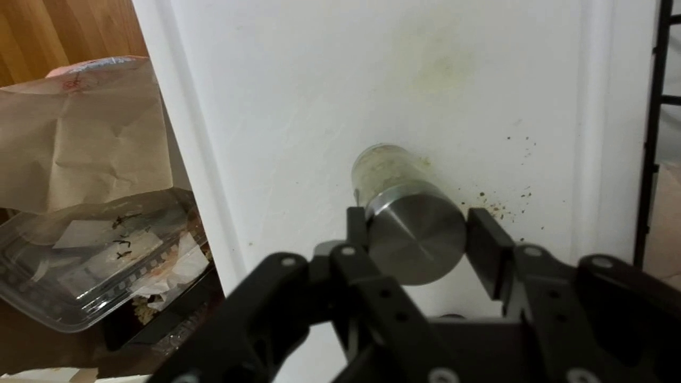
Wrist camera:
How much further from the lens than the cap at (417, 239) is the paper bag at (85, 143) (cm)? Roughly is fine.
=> 26
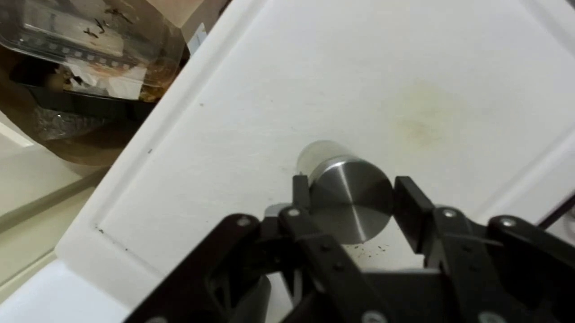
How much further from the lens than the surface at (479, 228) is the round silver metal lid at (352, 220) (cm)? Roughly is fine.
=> 4
